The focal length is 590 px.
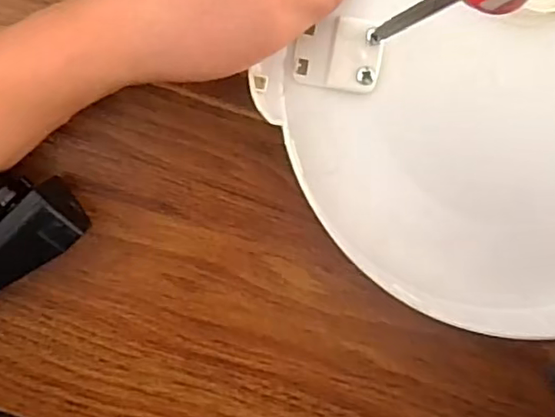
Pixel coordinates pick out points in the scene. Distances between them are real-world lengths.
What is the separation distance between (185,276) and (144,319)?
0.095 feet

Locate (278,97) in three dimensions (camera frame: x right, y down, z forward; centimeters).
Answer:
(0.0, -4.9, 26.1)

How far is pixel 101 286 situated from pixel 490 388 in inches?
7.86

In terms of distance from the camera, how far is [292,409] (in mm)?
315

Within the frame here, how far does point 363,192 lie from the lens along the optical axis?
27.6cm

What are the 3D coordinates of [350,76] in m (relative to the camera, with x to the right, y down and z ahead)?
(0.032, -0.058, 0.259)

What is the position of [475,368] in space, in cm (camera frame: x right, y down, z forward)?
(9.6, 7.7, 32.3)

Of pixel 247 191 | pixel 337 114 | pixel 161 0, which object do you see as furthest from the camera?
pixel 247 191

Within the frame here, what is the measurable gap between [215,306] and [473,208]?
0.421 ft

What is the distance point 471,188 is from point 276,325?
11.3cm

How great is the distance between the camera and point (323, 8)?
22.7 centimetres

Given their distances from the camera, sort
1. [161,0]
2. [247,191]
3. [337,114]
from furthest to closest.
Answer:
[247,191] > [337,114] > [161,0]

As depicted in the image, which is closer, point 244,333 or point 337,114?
point 337,114

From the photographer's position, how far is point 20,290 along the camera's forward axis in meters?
0.285

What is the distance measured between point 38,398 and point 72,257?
0.230 feet

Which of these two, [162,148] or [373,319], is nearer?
[162,148]

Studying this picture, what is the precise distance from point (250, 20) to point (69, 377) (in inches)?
7.70

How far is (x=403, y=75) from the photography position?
263 millimetres

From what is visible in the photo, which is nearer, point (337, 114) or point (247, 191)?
point (337, 114)

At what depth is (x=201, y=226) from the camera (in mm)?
293

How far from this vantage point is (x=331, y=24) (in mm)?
258

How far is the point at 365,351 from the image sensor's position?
1.034 ft

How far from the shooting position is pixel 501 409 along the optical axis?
0.329 metres
